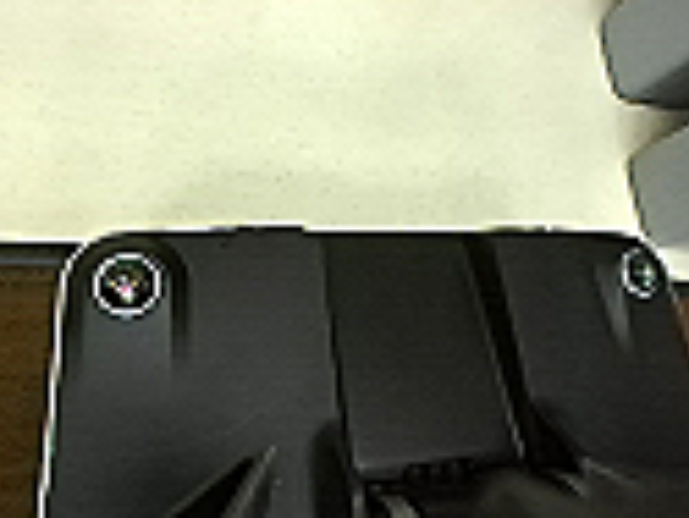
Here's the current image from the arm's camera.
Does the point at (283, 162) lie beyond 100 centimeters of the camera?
no
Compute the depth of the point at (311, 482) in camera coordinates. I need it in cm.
Maybe 40.9 centimeters.
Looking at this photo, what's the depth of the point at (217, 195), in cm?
Roughly 75.5 centimeters from the viewpoint.
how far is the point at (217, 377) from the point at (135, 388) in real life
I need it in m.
Looks like 0.066 meters.
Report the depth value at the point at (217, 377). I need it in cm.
Approximately 43.0 centimeters.
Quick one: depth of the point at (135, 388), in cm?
I'd estimate 41.3 centimeters.
